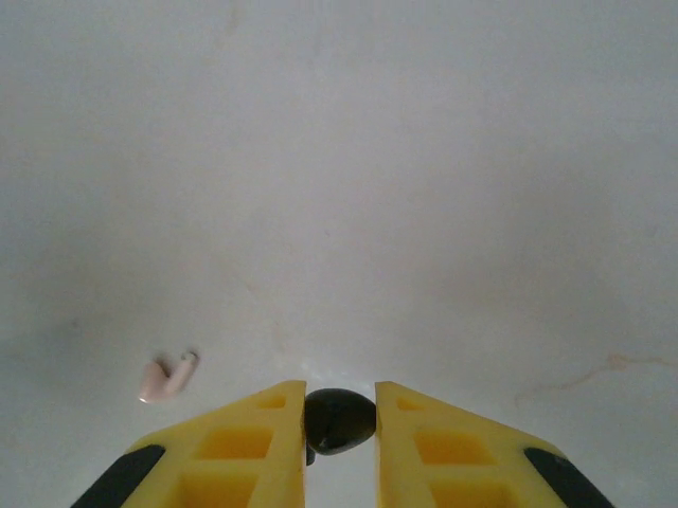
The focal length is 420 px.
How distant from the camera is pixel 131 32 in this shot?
6.67 inches

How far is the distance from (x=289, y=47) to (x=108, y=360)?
167 millimetres

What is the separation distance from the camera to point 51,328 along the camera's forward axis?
0.721 feet

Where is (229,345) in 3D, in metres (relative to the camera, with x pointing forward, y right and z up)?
(0.167, -0.043, -0.037)

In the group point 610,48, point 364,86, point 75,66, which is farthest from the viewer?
point 75,66

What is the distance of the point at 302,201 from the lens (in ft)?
0.476

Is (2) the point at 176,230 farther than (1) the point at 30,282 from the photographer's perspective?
No

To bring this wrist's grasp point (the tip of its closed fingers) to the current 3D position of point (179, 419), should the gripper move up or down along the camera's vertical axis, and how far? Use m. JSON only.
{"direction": "down", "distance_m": 0.041}

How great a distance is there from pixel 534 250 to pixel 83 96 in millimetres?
197

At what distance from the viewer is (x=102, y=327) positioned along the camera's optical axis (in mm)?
201

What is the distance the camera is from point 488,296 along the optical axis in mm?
122

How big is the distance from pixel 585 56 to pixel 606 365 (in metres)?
0.081

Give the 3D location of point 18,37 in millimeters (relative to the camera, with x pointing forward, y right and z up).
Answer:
(201, -155, 106)

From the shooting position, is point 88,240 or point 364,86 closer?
point 364,86

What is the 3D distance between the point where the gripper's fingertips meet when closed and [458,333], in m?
0.050

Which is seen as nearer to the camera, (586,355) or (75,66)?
(586,355)

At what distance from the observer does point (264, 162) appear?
5.90 inches

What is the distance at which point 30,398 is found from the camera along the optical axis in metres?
0.238

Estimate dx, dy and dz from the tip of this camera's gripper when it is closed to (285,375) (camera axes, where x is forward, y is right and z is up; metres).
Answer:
(0.063, -0.021, -0.012)

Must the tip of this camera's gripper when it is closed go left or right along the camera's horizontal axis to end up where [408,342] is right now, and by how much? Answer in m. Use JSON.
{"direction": "right", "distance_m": 0.022}

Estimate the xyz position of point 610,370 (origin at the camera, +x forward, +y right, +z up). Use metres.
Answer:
(0.111, 0.074, -0.031)

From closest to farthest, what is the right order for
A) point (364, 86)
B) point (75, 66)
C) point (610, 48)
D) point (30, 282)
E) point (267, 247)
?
1. point (610, 48)
2. point (364, 86)
3. point (267, 247)
4. point (75, 66)
5. point (30, 282)

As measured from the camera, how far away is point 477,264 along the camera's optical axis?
0.122 meters

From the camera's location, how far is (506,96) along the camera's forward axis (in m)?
0.114

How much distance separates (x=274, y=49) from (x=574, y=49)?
0.092m

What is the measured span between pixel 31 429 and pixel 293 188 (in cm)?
22.8

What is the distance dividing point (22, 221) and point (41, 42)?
0.297 feet
